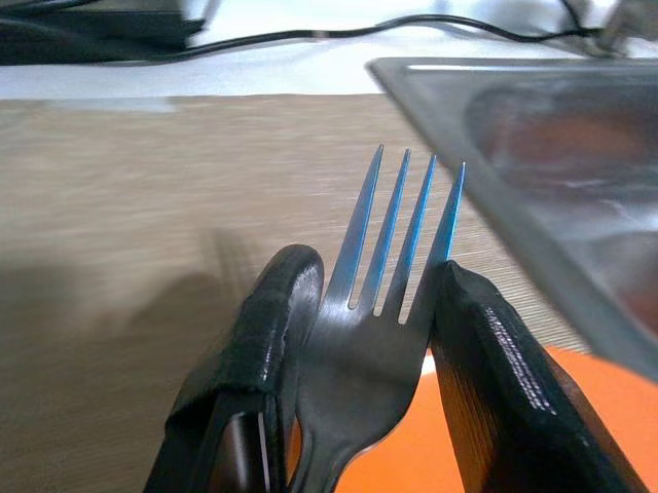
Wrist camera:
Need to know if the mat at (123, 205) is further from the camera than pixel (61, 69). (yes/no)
No.

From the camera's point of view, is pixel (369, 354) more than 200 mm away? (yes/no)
No.

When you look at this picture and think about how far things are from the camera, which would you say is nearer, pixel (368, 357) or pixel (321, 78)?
pixel (368, 357)

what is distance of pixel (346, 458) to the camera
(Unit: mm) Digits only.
79

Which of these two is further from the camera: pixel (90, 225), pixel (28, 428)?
pixel (90, 225)

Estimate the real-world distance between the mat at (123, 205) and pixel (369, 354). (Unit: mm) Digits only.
154

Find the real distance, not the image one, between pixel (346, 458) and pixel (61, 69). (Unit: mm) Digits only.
336

